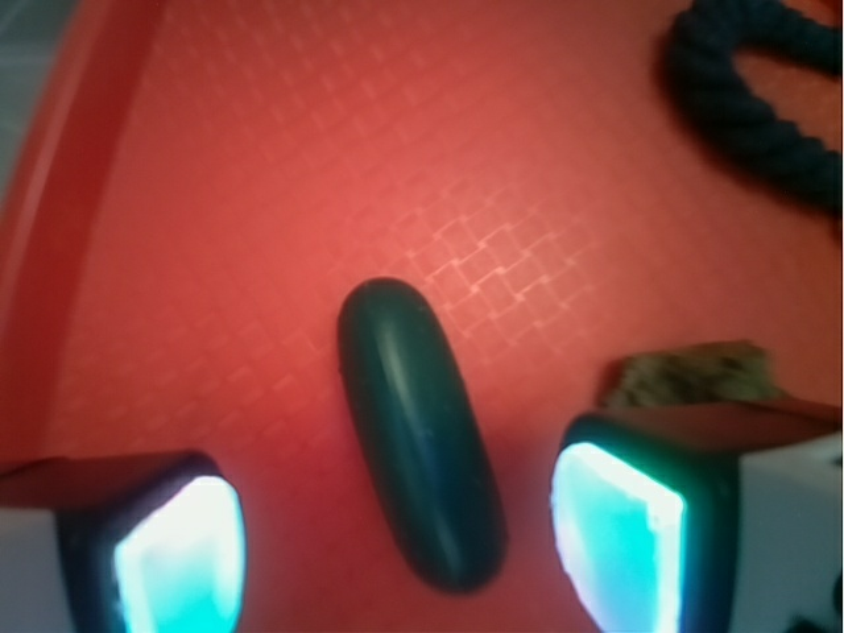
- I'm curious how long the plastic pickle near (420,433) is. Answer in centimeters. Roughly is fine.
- 7 cm
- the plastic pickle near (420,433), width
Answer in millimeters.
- 24 mm
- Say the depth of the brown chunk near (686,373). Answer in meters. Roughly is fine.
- 0.09 m
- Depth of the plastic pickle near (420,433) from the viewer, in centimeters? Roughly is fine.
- 9 cm
